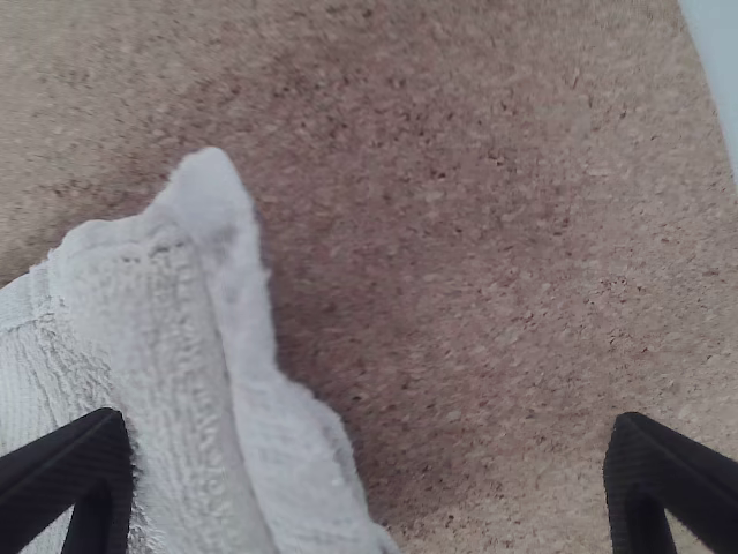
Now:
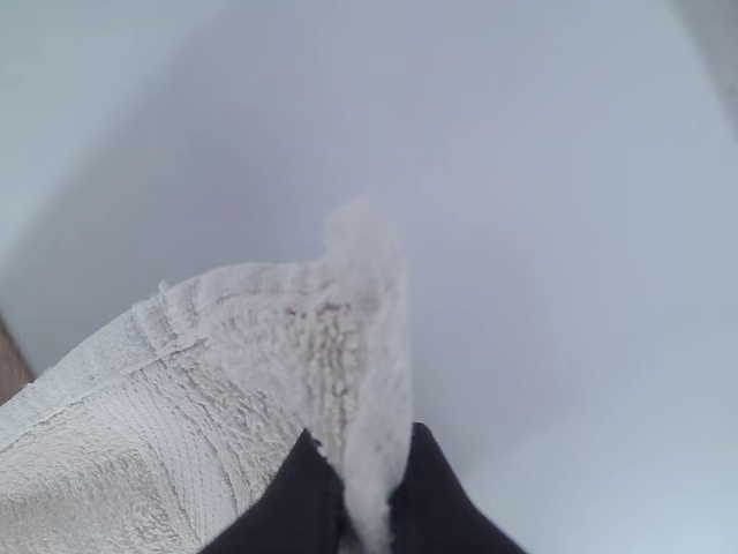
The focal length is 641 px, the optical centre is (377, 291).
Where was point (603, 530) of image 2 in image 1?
out of view
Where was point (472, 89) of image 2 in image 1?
out of view
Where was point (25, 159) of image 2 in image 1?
out of view
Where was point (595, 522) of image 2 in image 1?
out of view
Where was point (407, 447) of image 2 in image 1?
on the gripper
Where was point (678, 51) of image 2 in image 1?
out of view
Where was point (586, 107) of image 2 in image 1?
out of view
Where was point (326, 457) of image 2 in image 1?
on the gripper
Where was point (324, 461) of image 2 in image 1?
on the gripper
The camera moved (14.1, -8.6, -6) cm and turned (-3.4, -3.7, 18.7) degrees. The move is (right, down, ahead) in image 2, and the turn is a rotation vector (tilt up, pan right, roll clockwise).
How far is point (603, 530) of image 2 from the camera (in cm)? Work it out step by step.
Match in image 1: out of view, so can't triangulate
Estimated depth ≈ 14.7 cm
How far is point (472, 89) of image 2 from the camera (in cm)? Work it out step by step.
Match in image 1: out of view, so can't triangulate
Estimated depth ≈ 12.2 cm
